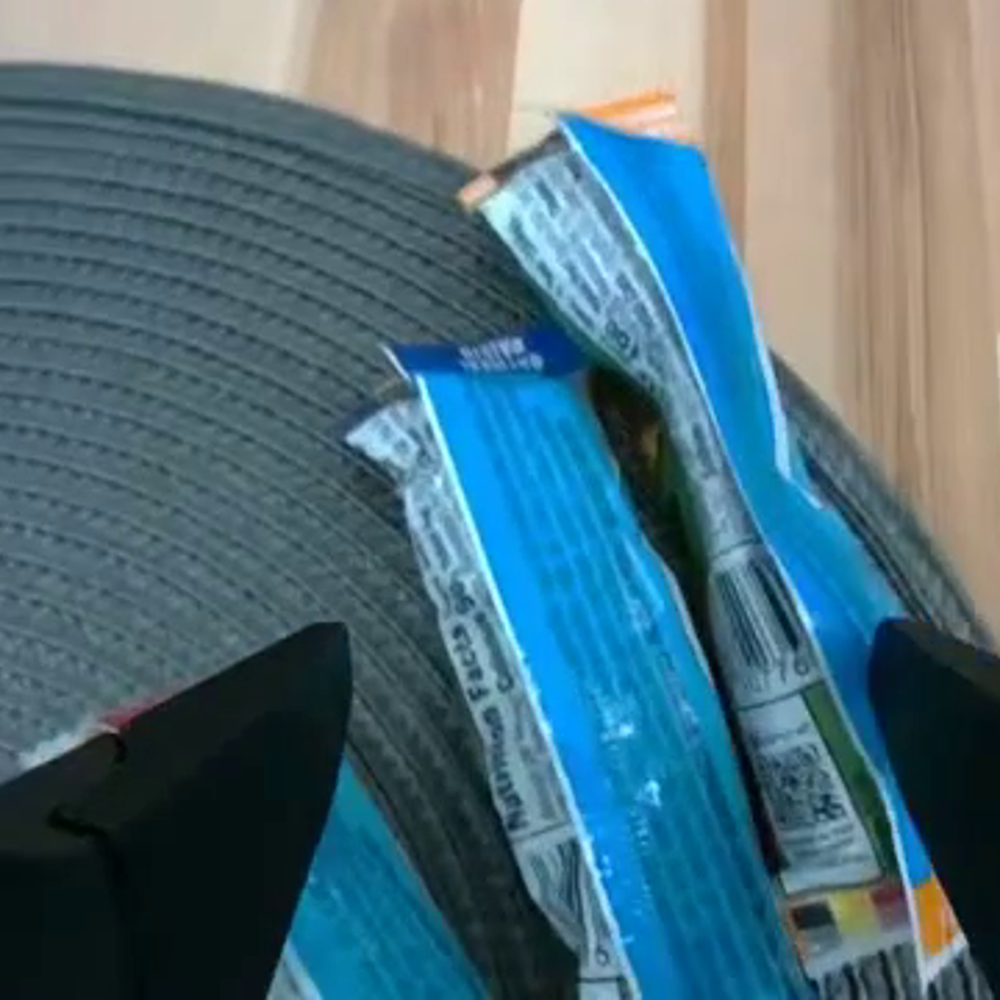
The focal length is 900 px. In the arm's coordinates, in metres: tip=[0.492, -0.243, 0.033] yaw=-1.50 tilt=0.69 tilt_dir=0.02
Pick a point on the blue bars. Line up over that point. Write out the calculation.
Blue bars: pixel (584, 668)
Going straight down, the gripper lands at: (618, 669)
Gap right in the picture ≈ -0.004 m
Gap up in the picture ≈ 0.000 m
Picture right, in the arm's axes = (cos(yaw), sin(yaw)) = (cos(-1.50), sin(-1.50)) = (0.071, -0.997)
Picture up, in the arm's axes = (-sin(yaw), cos(yaw)) = (0.997, 0.071)
Move = gap right × picture right + gap up × picture up = -0.004 × (0.071, -0.997) + 0.000 × (0.997, 0.071) = (0.000, 0.004) m
Target = tip + move = (0.492, -0.243) + (0.000, 0.004) = (0.492, -0.239) m
Distance to move = √(0.000² + 0.004²) = 0.004 m
Lined up to begin with (within 0.02 m)? 0.004 < 0.02, so yes
